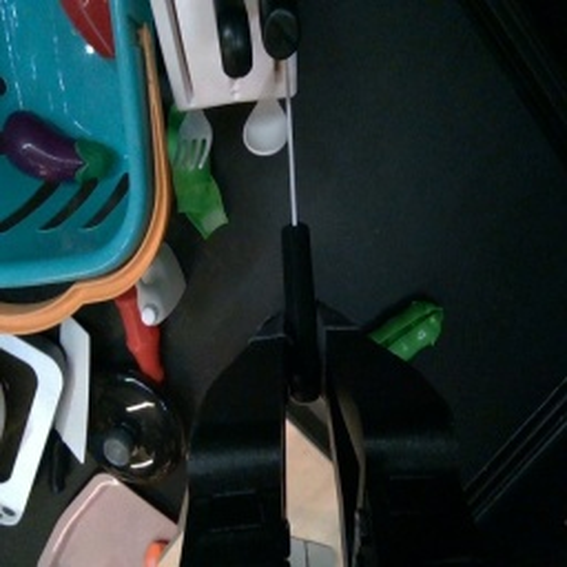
Operator: What's the distance from my viewpoint to point (362, 151)?
Robot: Approximately 0.297m.
Operator: How far is the spot located at (198, 54) from me, looking through this camera?
Robot: Approximately 0.181m.
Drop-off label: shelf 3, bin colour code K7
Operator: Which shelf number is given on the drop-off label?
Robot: Shelf 3
Operator: Which of the two, point (382, 56) or point (413, 326), is further from the camera?
Robot: Point (413, 326).
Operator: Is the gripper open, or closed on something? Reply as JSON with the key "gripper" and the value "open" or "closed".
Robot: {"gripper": "closed"}
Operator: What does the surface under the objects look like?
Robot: A dark, nearly black surface
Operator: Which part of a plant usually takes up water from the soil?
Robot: The roots
Operator: Ranking the teal basket located at (67, 189) and the spot located at (295, 277) by distance from the camera, which comes out farther?
Robot: The teal basket.
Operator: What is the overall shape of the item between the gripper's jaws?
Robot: Long and thin
